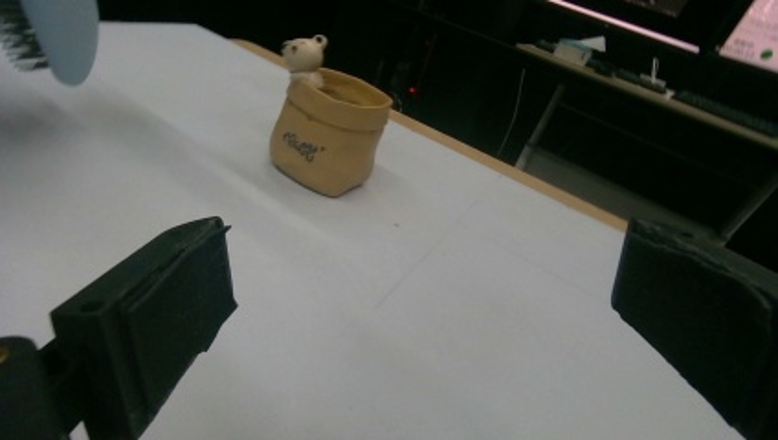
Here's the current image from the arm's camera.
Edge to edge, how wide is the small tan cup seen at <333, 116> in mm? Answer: 74 mm
